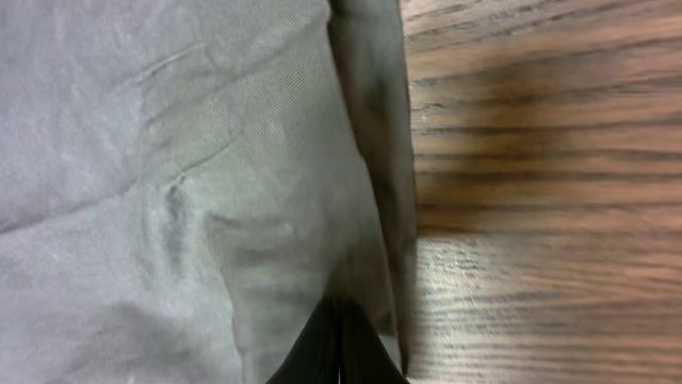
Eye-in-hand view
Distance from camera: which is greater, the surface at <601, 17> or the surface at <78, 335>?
The surface at <78, 335>.
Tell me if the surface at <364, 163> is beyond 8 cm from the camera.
Yep.
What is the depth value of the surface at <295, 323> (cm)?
11.3 cm.
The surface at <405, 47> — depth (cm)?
9.5 cm.
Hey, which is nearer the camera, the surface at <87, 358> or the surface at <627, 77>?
The surface at <627, 77>.
